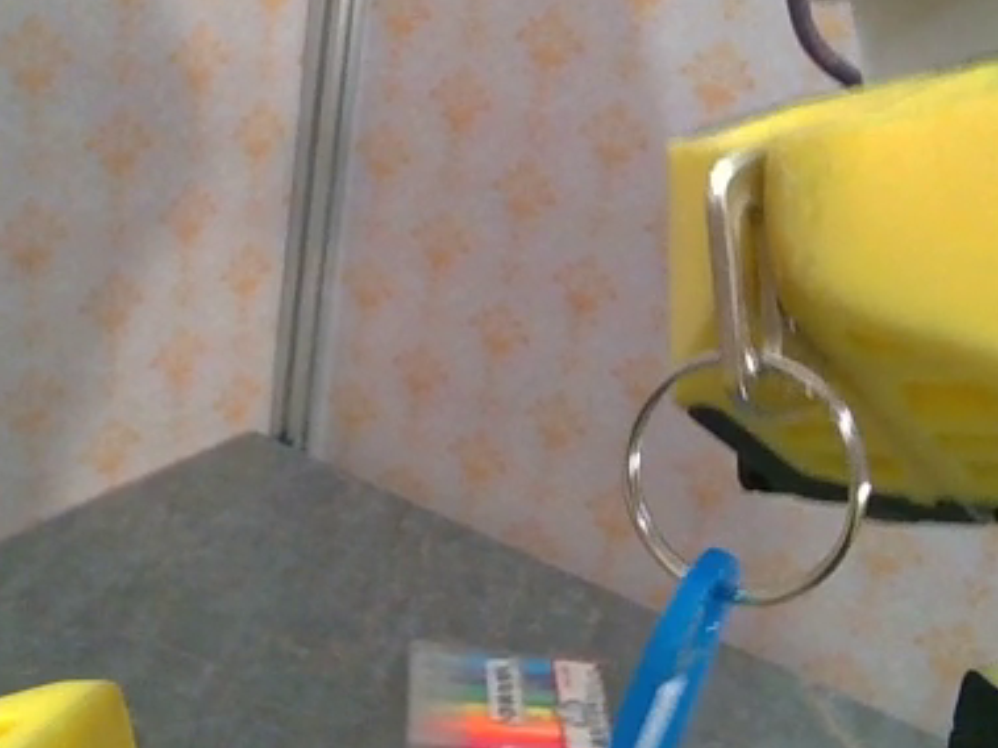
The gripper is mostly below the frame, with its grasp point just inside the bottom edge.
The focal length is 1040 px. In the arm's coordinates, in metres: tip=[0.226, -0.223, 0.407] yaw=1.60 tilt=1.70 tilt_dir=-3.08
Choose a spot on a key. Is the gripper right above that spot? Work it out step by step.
Key: at (728, 246)
Where the gripper would land: below the picture
Error right in the picture ≈ 0.008 m
Error up in the picture ≈ 0.013 m
Picture right, in the arm's axes = (cos(yaw), sin(yaw)) = (cos(1.60), sin(1.60)) = (-0.029, 1.000)
Picture up, in the arm's axes = (-sin(yaw), cos(yaw)) = (-1.000, -0.029)
Move = error right × picture right + error up × picture up = 0.008 × (-0.029, 1.000) + 0.013 × (-1.000, -0.029) = (-0.013, 0.008) m
New position = tip + move = (0.226, -0.223) + (-0.013, 0.008) = (0.213, -0.215) m
Length of the move = √((-0.013)² + 0.008²) = 0.015 m
Lined up (within 0.02 m)? 0.015 < 0.02, so yes
